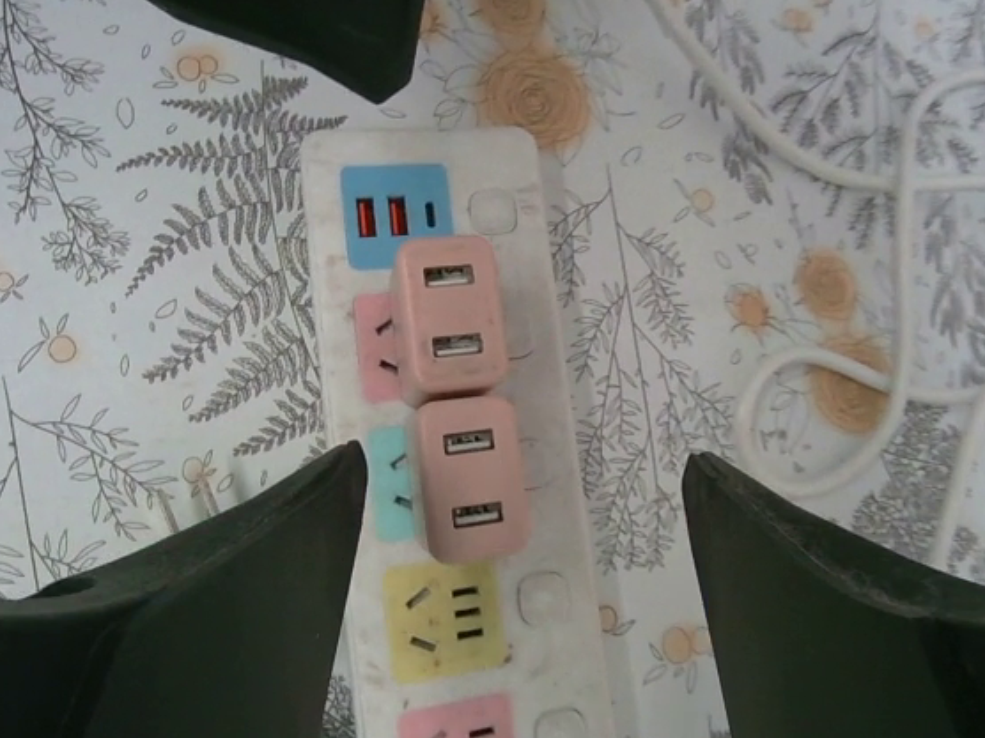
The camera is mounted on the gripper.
- forward gap from the fingertips along the gripper's pointing direction to the pink plug @ <447, 308>: 4.5 centimetres.
- the power strip distance from fingertips: 9.9 centimetres.
